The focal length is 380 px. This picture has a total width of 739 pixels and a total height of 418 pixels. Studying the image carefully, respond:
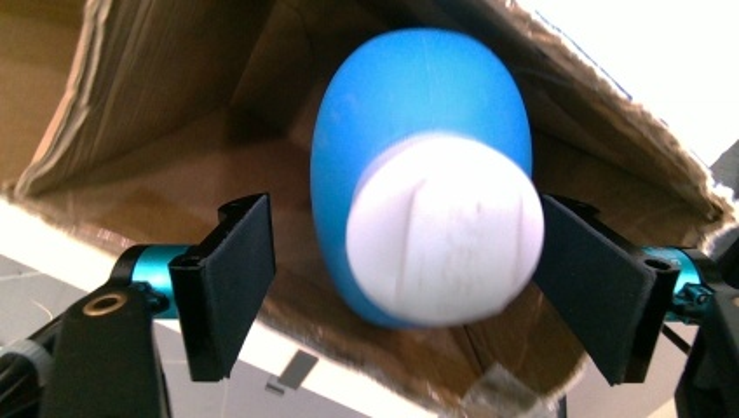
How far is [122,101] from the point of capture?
0.329ft

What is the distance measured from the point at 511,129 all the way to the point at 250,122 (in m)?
0.18

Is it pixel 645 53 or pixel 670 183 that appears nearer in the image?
pixel 670 183

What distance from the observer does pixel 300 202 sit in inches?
6.71

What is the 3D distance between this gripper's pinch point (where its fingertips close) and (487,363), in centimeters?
6.2

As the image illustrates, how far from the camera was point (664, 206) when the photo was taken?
0.363ft

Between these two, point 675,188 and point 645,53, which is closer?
point 675,188

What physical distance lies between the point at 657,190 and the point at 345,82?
10.0 cm

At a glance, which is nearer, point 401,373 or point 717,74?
point 401,373

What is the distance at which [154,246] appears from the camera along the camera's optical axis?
2.98 inches

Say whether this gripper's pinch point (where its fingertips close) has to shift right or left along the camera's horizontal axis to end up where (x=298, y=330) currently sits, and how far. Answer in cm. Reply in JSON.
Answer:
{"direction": "left", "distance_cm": 3.0}

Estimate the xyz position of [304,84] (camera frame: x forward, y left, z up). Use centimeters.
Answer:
(23.4, 4.1, 7.7)

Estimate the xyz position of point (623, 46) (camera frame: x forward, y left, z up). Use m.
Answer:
(0.231, -0.156, 0.101)

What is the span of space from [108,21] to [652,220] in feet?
0.49

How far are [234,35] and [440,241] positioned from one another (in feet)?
0.53

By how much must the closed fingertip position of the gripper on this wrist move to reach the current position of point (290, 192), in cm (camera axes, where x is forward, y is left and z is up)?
(6.3, 4.6, 1.0)

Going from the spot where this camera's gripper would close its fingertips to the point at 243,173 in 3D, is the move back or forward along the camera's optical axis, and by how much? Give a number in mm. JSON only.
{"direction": "forward", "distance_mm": 51}

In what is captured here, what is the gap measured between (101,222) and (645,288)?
0.12 meters

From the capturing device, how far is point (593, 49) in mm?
232

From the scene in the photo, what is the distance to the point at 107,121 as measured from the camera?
0.10 meters

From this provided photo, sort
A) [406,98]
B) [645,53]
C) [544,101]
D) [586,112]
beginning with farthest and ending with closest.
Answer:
[645,53] > [544,101] > [586,112] > [406,98]

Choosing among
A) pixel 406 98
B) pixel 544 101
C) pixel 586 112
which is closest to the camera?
pixel 406 98

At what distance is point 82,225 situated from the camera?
0.09 metres

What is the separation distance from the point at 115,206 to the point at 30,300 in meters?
0.32

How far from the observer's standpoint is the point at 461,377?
4.88 inches

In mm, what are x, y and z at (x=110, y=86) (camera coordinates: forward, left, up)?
(89, 62, 29)

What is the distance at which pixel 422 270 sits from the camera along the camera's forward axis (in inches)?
2.26
